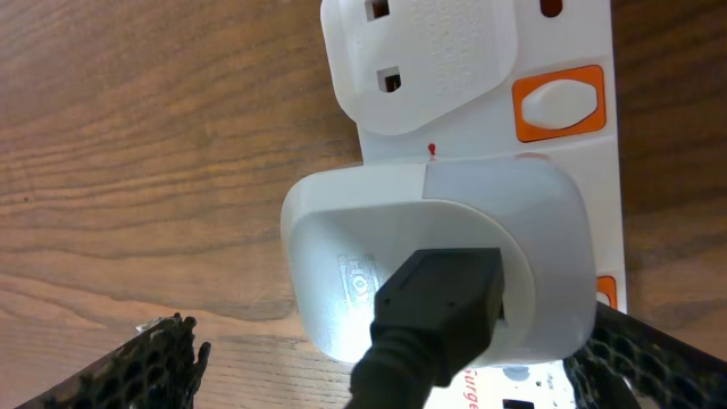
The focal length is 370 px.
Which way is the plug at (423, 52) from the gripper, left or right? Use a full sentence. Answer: Measured against the claw, the plug at (423, 52) lies right.
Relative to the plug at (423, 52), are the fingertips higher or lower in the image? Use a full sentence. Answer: The fingertips are lower in the image.
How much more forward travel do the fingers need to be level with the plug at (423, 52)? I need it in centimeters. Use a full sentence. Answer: Looking down the gripper's axis, the fingertips are behind the plug at (423, 52) by 2.5 cm.
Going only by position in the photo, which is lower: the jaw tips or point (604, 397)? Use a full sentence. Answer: Point (604, 397) is lower in the photo.
